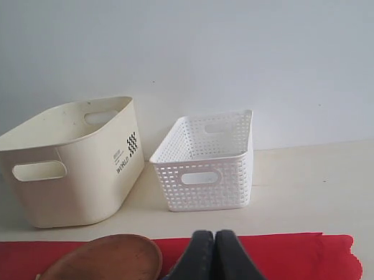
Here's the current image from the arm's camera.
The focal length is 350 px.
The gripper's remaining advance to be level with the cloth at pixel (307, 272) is 21 centimeters.
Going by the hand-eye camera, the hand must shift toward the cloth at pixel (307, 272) down.
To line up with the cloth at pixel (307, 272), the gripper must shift right.
